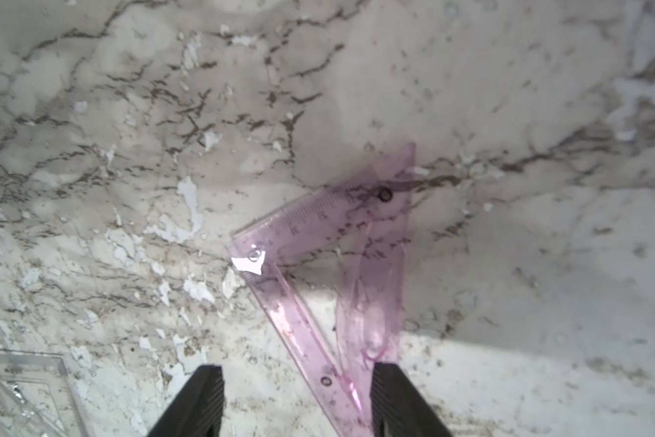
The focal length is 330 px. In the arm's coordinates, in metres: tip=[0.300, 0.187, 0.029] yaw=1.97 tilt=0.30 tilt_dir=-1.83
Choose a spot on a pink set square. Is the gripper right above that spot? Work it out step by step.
Pink set square: pixel (341, 273)
Going straight down, the gripper lands at: (306, 331)
Gap right in the picture: about 0.012 m
Gap up in the picture: about 0.022 m
Picture right, in the arm's axes = (cos(yaw), sin(yaw)) = (cos(1.97), sin(1.97)) = (-0.389, 0.921)
Picture up, in the arm's axes = (-sin(yaw), cos(yaw)) = (-0.921, -0.389)
Move = gap right * picture right + gap up * picture up = 0.012 * (-0.389, 0.921) + 0.022 * (-0.921, -0.389) = (-0.025, 0.002) m
New position = tip + move = (0.300, 0.187) + (-0.025, 0.002) = (0.275, 0.189) m
Distance to move = sqrt((-0.025)^2 + 0.002^2) = 0.025 m
Lined up (within 0.02 m)? 0.025 >= 0.02, so no
